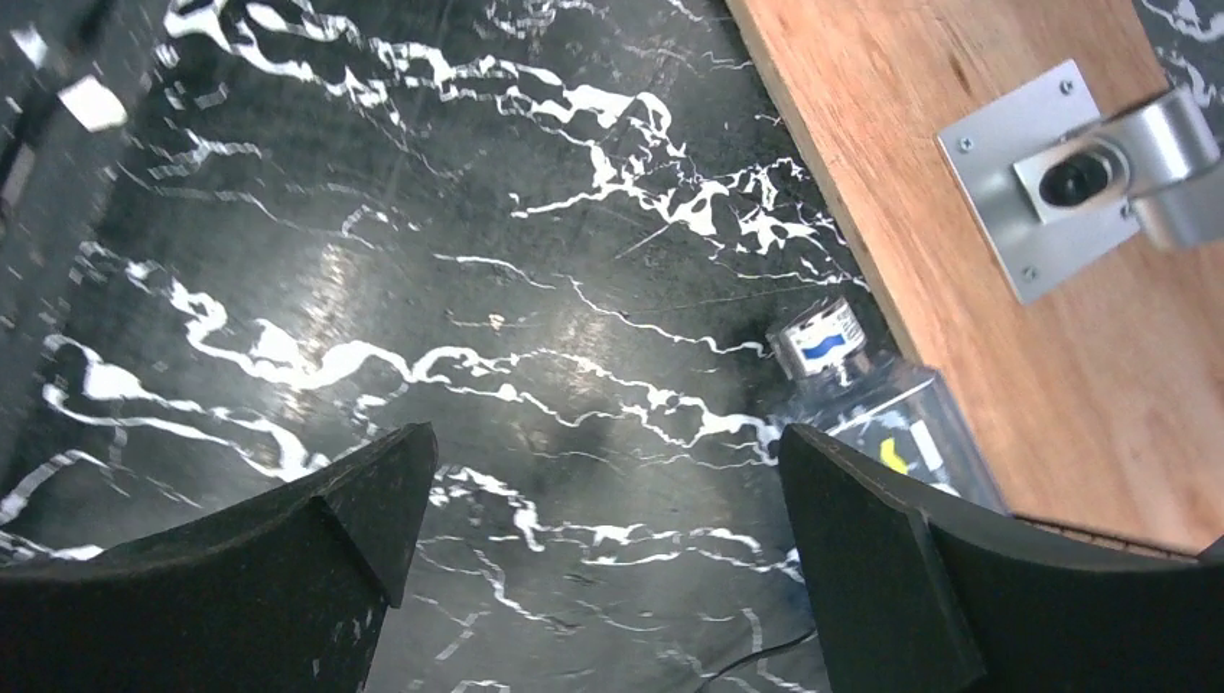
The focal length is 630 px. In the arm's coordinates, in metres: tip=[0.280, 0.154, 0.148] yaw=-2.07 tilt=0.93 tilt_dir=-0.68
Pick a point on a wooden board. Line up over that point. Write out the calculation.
Wooden board: at (1086, 371)
Going straight down, the gripper lands at: (533, 406)
Error right in the picture ≈ 0.289 m
Error up in the picture ≈ 0.014 m
Picture right, in the arm's axes = (cos(yaw), sin(yaw)) = (cos(-2.07), sin(-2.07)) = (-0.479, -0.878)
Picture up, in the arm's axes = (-sin(yaw), cos(yaw)) = (0.878, -0.479)
Move = error right × picture right + error up × picture up = 0.289 × (-0.479, -0.878) + 0.014 × (0.878, -0.479) = (-0.126, -0.260) m
Goal = tip + move = (0.280, 0.154) + (-0.126, -0.260) = (0.154, -0.106) m
Length of the move = √((-0.126)² + (-0.260)²) = 0.289 m
Lined up before moving (within 0.02 m)? 0.289 ≥ 0.02, so no
